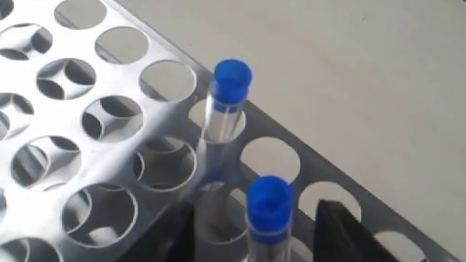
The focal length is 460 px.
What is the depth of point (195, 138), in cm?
16.6
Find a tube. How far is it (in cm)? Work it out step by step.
Location: (269, 213)
Opposite edges: (247, 238), (289, 240)
Apparent size = sqrt((289 - 247)**2 + (240 - 238)**2) = 42 px
Real size ~ 1.1 cm
Distance from the camera = focal length * real size / apparent size = 460 * 1.1 / 42 = 12.0 cm
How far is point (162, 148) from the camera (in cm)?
16.2
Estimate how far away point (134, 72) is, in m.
0.18
